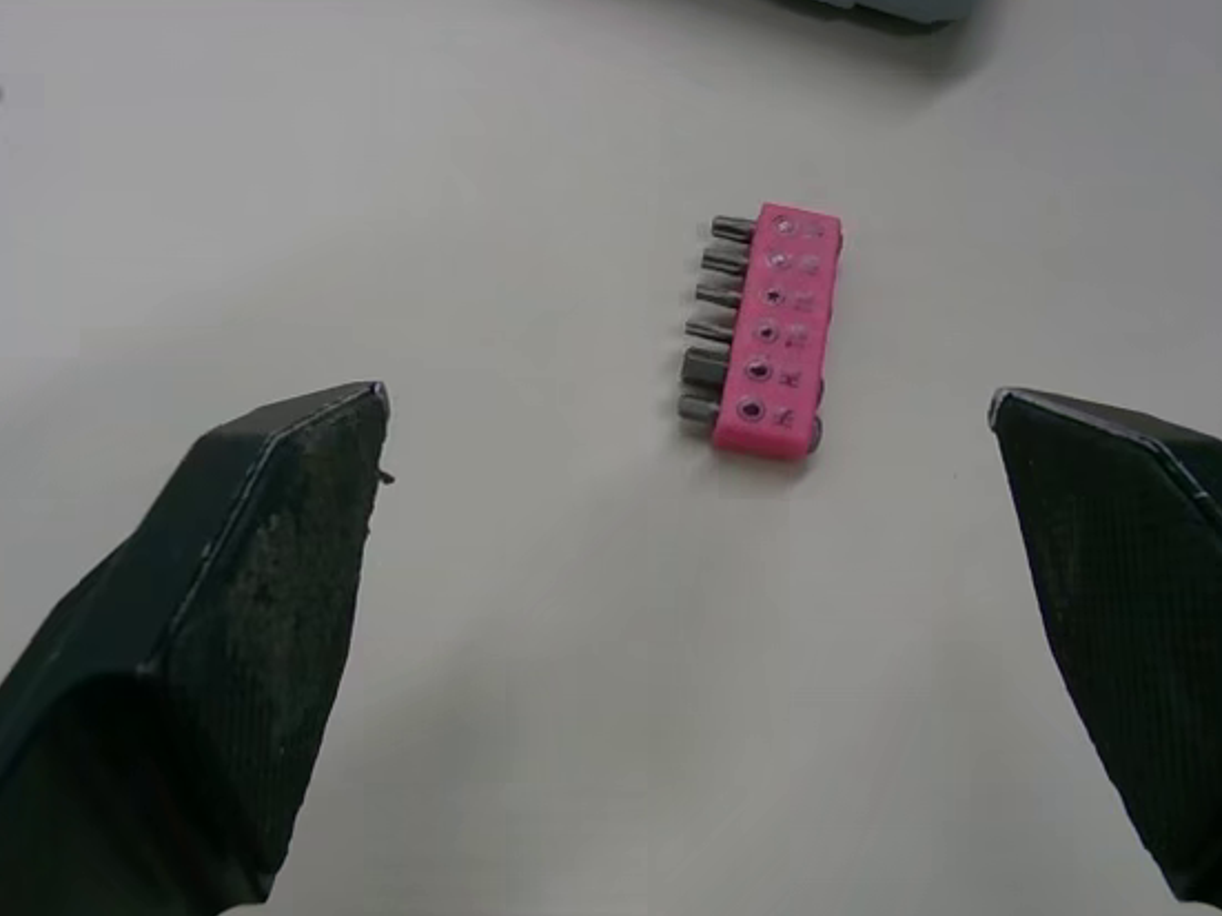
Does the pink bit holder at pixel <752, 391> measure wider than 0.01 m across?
yep
